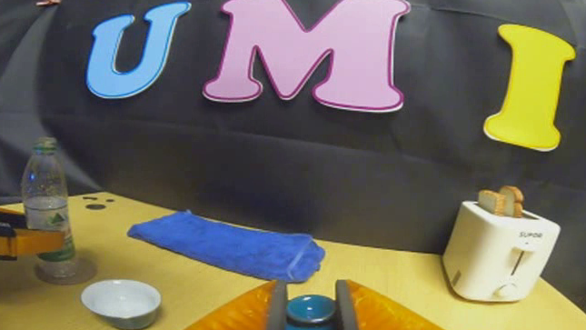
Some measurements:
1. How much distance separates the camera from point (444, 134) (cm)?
47.3 cm.
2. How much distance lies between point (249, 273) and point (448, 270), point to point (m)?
0.336 m.
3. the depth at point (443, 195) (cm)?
49.6 cm.
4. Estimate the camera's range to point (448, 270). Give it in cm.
41.4 cm.
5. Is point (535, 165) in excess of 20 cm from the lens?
Yes.
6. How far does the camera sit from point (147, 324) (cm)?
23.7 cm.
